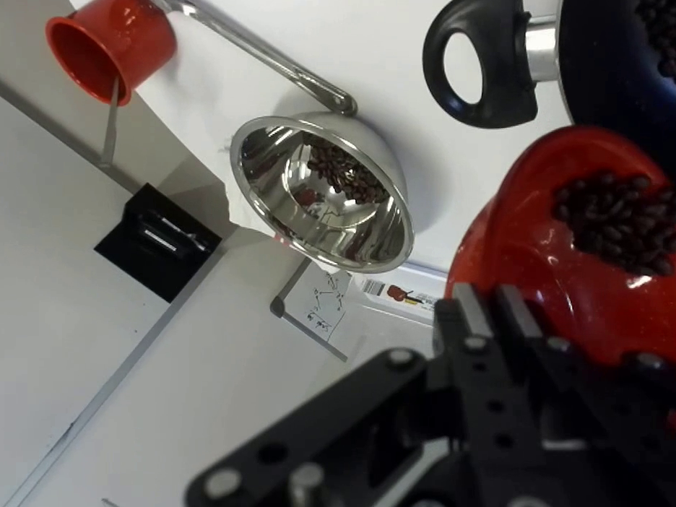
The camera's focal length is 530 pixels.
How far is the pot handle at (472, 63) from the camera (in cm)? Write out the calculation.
Actual span ~ 5.6 cm
Opposite edges: (423, 68), (527, 59)
Span in pixels = sqrt((527 - 423)**2 + (68 - 59)**2) = 104 px
Depth = focal length * actual span / span in pixels = 530 * 5.6 / 104 = 28.5 cm
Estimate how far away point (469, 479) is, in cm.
8.8
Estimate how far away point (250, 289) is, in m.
1.319
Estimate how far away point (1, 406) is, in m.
1.030
